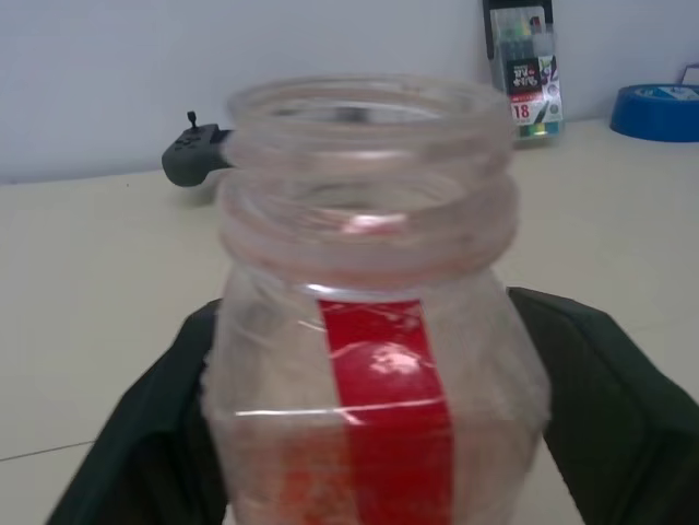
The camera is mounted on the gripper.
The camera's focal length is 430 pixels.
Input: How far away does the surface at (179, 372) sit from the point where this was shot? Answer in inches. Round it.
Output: Depth: 3 in.
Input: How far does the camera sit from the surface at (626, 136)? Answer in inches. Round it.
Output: Its depth is about 21 in.
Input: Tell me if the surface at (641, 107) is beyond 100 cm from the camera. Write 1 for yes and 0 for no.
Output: 0
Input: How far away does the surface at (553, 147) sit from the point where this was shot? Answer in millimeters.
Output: It's about 515 mm away.
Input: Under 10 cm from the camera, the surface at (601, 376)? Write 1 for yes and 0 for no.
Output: 1
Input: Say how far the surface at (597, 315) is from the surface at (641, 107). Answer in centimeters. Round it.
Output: I'd say 57 cm.
